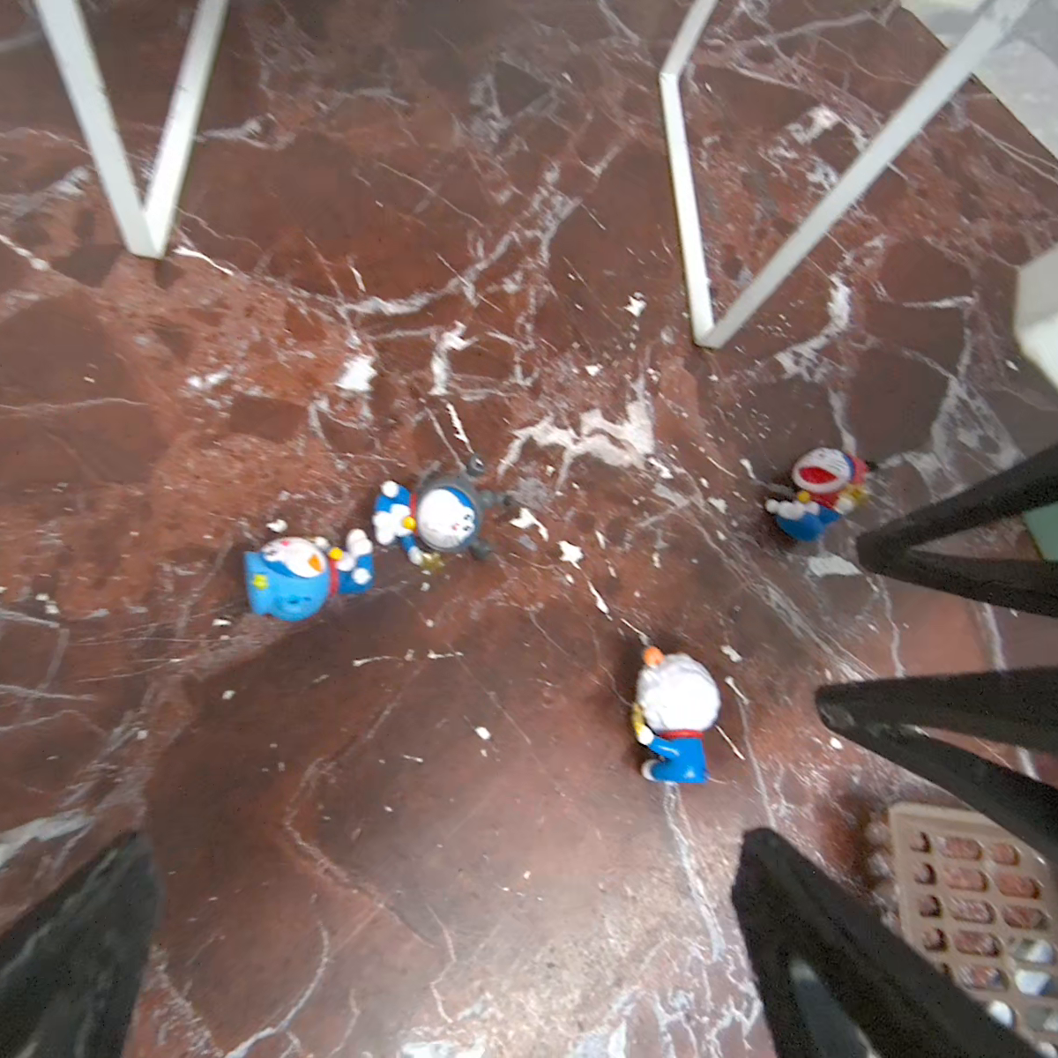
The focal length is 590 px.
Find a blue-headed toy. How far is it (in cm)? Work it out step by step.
Position in the image: (300, 570)
Edge pixels: (246, 583), (372, 570)
Apparent size = √((372 − 246)² + (583 − 570)²) = 127 px
Real size ≈ 4.5 cm
Depth = focal length × real size / apparent size = 590 × 4.5 / 127 = 20.9 cm
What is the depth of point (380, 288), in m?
0.295
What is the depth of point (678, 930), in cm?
22.0
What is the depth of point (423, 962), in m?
0.203
